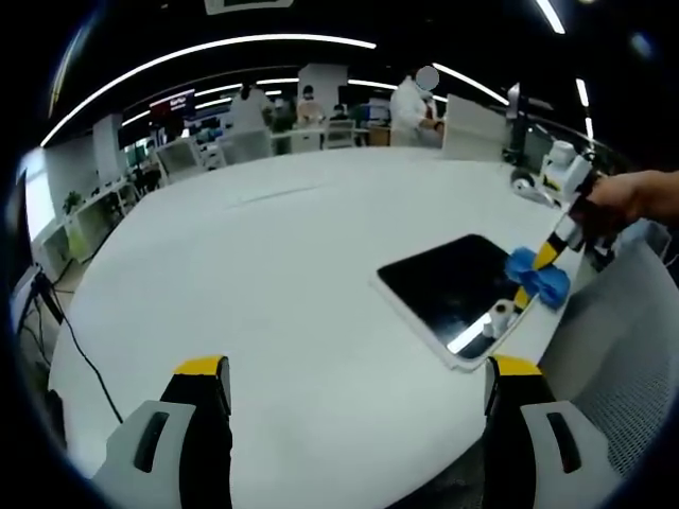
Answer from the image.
Along the camera's viewing axis, the surface at [360, 196] is 516 mm out.
Along the camera's viewing axis, the cloth at pixel [539, 276] is 232 mm out.
Along the camera's viewing axis, the table at pixel [265, 276] is 281 mm out.
Along the camera's viewing axis, the surface at [499, 227] is 415 mm out.
